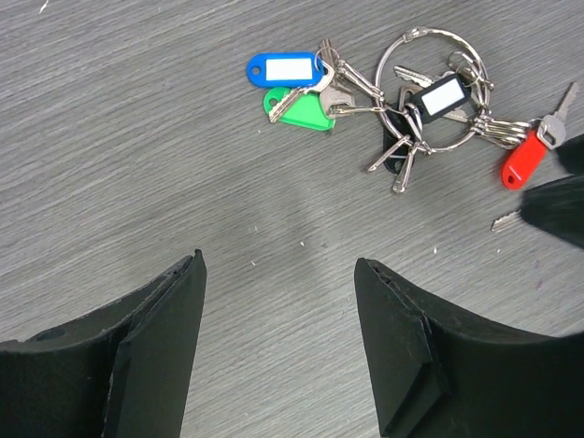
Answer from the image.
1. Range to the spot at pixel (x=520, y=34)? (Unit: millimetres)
259 mm
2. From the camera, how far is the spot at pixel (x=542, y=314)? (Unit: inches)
10.7 in
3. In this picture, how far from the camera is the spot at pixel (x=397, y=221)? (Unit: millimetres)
252 mm
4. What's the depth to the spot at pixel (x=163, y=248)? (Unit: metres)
0.231 m
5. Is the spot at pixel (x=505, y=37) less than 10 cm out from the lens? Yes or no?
no
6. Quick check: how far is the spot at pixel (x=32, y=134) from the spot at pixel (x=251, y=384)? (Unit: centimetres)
20.7 cm
